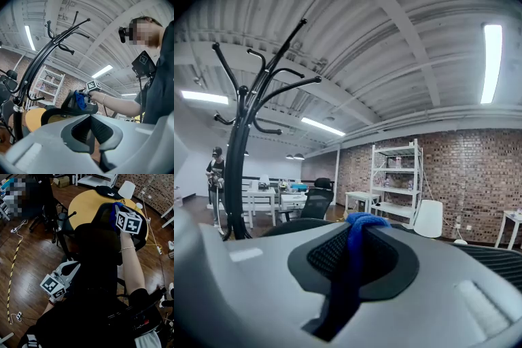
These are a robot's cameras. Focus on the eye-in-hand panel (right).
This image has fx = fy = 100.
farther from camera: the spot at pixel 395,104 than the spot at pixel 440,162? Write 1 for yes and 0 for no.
1

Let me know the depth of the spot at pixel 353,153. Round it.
3.8 m

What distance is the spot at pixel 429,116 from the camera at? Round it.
1.6 m

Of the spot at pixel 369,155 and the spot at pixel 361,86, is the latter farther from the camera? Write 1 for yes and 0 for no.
0

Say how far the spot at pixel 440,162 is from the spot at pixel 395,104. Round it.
1.7 m

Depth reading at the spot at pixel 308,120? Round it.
2.1 m

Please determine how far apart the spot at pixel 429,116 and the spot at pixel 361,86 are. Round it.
1.5 m

